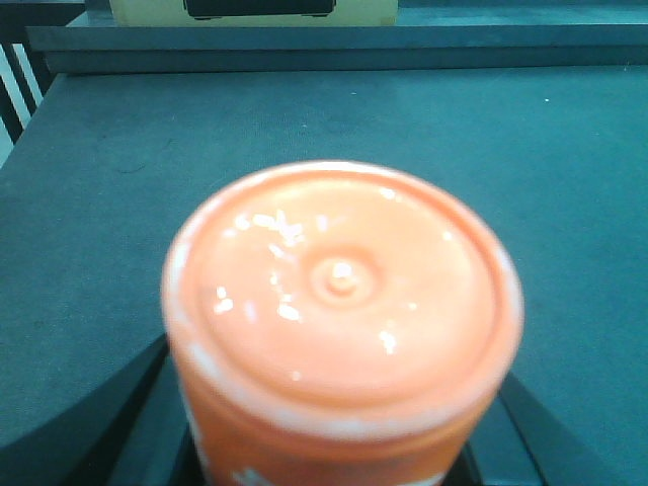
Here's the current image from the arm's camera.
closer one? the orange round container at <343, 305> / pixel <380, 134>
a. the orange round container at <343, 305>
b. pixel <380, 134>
a.
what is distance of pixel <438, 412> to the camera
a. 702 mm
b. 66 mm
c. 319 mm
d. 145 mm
b.
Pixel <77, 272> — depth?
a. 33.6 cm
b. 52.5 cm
b.
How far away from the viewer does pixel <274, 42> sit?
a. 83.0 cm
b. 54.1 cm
a.
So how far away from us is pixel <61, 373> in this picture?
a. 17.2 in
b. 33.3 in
a.
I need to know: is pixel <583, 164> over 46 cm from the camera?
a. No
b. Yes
b.
